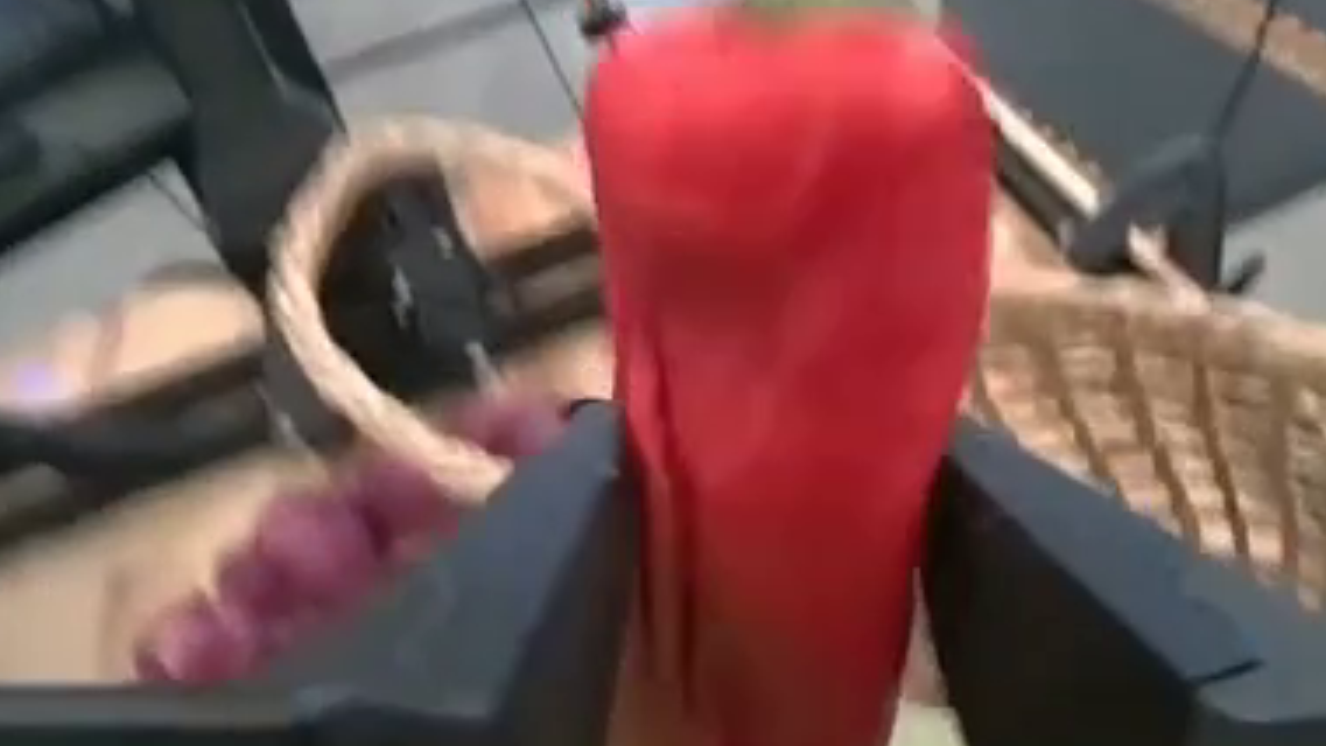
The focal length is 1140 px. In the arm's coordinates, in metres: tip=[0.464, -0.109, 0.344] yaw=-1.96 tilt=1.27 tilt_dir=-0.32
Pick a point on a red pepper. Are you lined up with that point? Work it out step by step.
Red pepper: pixel (781, 281)
Going straight down, the gripper lands at: (776, 443)
Error right in the image ≈ 0.004 m
Error up in the image ≈ -0.015 m, ignoring height (the point only appears above the landing spot because of the viewpoint)
Image right, in the arm's axes = (cos(yaw), sin(yaw)) = (cos(-1.96), sin(-1.96)) = (-0.379, -0.925)
Image up, in the arm's axes = (-sin(yaw), cos(yaw)) = (0.925, -0.379)
Move = error right × image right + error up × image up = 0.004 × (-0.379, -0.925) + (-0.015) × (0.925, -0.379) = (-0.015, 0.002) m
New position = tip + move = (0.464, -0.109) + (-0.015, 0.002) = (0.449, -0.107) m
Distance to move = √((-0.015)² + 0.002²) = 0.015 m
Lined up (within 0.02 m)? 0.015 < 0.02, so yes
